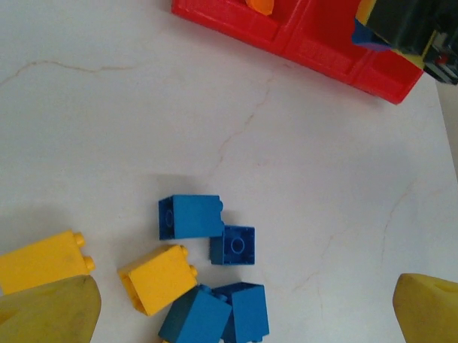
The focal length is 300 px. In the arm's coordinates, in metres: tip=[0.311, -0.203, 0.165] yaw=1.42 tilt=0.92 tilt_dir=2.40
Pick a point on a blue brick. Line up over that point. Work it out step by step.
Blue brick: at (233, 248)
Going straight down, the gripper lands at: (136, 278)
Offset right in the picture ≈ 0.082 m
Offset up in the picture ≈ 0.021 m
Picture right, in the arm's axes = (cos(yaw), sin(yaw)) = (cos(1.42), sin(1.42)) = (0.150, 0.989)
Picture up, in the arm's axes = (-sin(yaw), cos(yaw)) = (-0.989, 0.150)
Move = offset right * picture right + offset up * picture up = 0.082 * (0.150, 0.989) + 0.021 * (-0.989, 0.150) = (-0.008, 0.084) m
New position = tip + move = (0.311, -0.203) + (-0.008, 0.084) = (0.303, -0.119) m
Distance to move = sqrt((-0.008)^2 + 0.084^2) = 0.084 m
Lined up before the move (within 0.02 m)? 0.084 >= 0.02, so no
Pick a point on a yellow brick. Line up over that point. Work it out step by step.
Yellow brick: at (159, 277)
Going straight down, the gripper lands at: (136, 278)
Offset right in the picture ≈ 0.015 m
Offset up in the picture ≈ -0.001 m
Picture right, in the arm's axes = (cos(yaw), sin(yaw)) = (cos(1.42), sin(1.42)) = (0.150, 0.989)
Picture up, in the arm's axes = (-sin(yaw), cos(yaw)) = (-0.989, 0.150)
Move = offset right * picture right + offset up * picture up = 0.015 * (0.150, 0.989) + (-0.001) * (-0.989, 0.150) = (0.003, 0.015) m
New position = tip + move = (0.311, -0.203) + (0.003, 0.015) = (0.314, -0.188) m
Distance to move = sqrt(0.003^2 + 0.015^2) = 0.015 m
Lined up before the move (within 0.02 m)? 0.015 < 0.02, so yes
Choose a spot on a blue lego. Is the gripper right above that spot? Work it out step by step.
Blue lego: at (188, 216)
Going straight down, the gripper lands at: (136, 278)
Offset right in the picture ≈ 0.033 m
Offset up in the picture ≈ 0.041 m
Picture right, in the arm's axes = (cos(yaw), sin(yaw)) = (cos(1.42), sin(1.42)) = (0.150, 0.989)
Picture up, in the arm's axes = (-sin(yaw), cos(yaw)) = (-0.989, 0.150)
Move = offset right * picture right + offset up * picture up = 0.033 * (0.150, 0.989) + 0.041 * (-0.989, 0.150) = (-0.036, 0.039) m
New position = tip + move = (0.311, -0.203) + (-0.036, 0.039) = (0.275, -0.164) m
Distance to move = sqrt((-0.036)^2 + 0.039^2) = 0.053 m
Lined up (within 0.02 m)? 0.053 >= 0.02, so no
